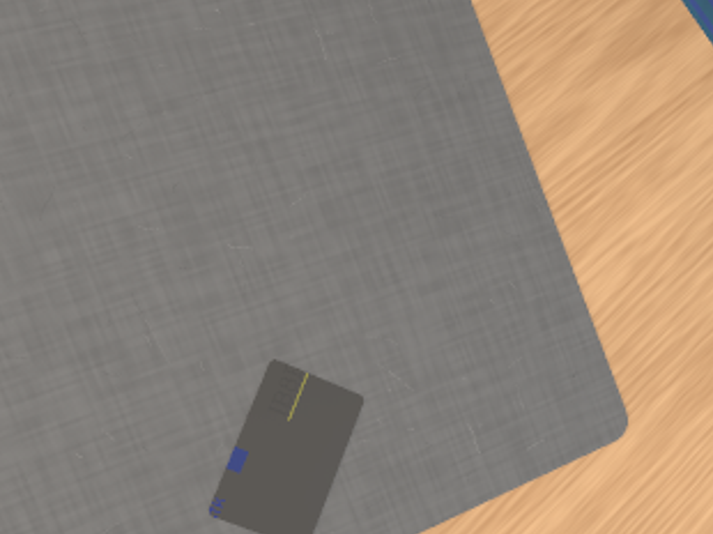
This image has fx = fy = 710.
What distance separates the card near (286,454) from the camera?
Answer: 35.9cm
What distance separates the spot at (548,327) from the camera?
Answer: 41.1cm
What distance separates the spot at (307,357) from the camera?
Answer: 37.5cm
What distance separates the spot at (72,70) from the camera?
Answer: 38.7cm
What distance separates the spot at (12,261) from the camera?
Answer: 35.7cm
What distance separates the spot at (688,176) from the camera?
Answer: 46.1cm
